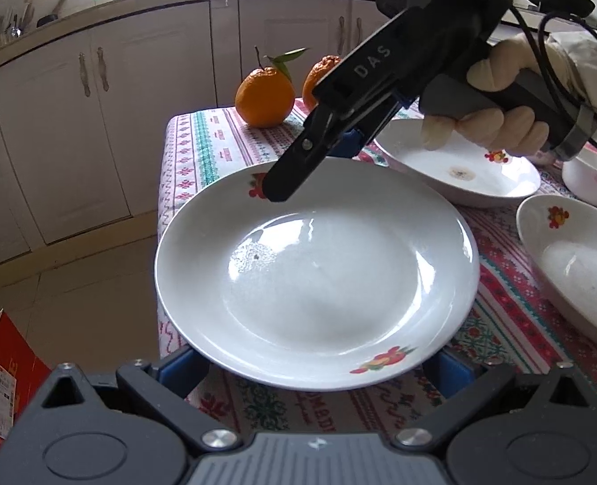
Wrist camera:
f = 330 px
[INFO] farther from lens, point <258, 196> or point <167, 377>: point <258, 196>
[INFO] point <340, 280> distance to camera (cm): 18.6
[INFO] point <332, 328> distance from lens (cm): 16.1
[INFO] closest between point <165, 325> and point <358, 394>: point <358, 394>
